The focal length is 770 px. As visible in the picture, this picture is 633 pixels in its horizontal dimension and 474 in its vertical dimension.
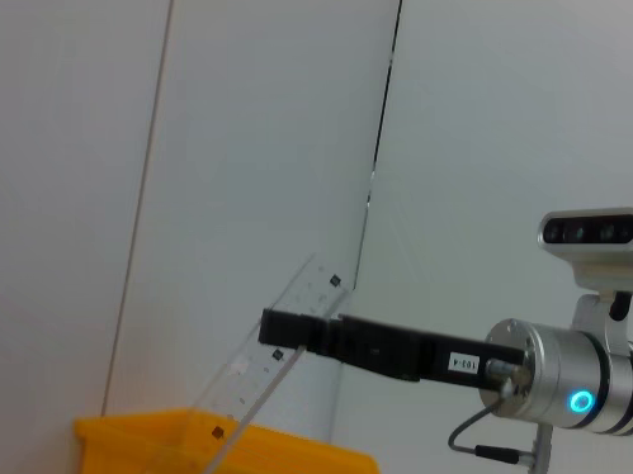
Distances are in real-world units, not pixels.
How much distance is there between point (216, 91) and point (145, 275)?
17.4cm

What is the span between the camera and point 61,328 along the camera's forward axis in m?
0.541

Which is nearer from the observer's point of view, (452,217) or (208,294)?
(208,294)

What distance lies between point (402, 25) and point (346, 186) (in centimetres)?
22.1

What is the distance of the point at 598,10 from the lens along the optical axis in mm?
866

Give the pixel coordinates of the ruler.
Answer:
(269, 383)

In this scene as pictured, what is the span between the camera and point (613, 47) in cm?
85.3

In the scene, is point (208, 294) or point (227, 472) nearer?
point (227, 472)

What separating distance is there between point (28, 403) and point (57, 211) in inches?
5.23

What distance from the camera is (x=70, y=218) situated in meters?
0.538

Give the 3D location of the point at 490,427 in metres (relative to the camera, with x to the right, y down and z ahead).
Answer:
(0.193, 0.213, 0.861)

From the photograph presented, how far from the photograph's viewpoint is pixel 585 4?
873 mm

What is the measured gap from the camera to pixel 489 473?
854 mm

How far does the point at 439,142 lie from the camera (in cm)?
92.6

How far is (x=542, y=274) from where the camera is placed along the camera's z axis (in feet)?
2.798

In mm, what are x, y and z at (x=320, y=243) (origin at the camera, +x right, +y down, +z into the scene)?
(4, 8, 868)

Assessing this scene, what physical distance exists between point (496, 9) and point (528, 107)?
12.6cm

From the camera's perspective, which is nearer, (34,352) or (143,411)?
(34,352)
